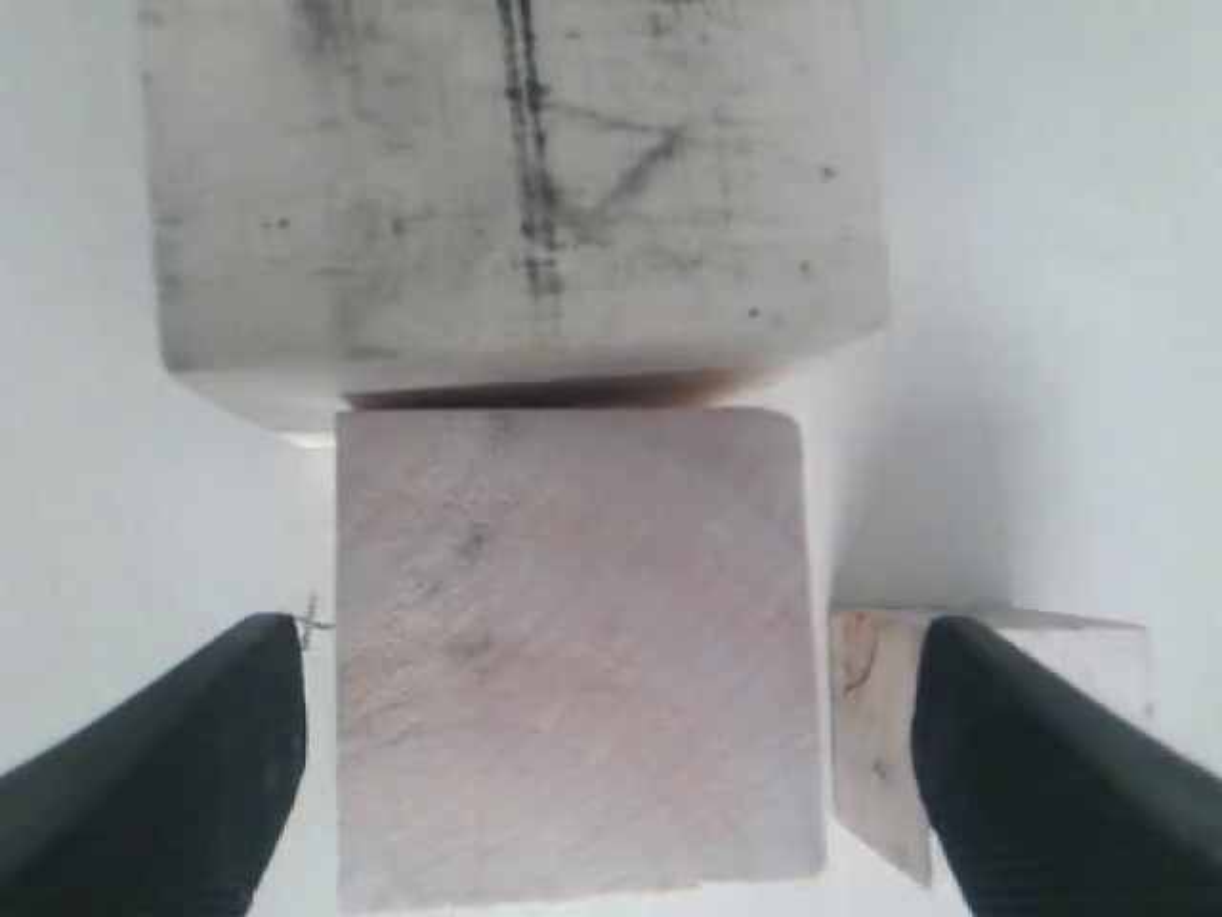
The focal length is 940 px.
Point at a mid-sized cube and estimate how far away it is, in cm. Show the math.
Position in the image: (571, 658)
Endpoints: (338, 664), (811, 647)
Span in pixels = √((811 − 338)² + (664 − 647)²) = 473 px
Physical span ≈ 5.5 cm
Depth = focal length × physical span / span in pixels = 940 × 5.5 / 473 = 10.9 cm
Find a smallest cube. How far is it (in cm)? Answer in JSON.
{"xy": [869, 736], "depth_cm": 16.4}
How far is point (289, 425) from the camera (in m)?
0.144
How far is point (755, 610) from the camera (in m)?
0.112
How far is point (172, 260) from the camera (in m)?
0.093
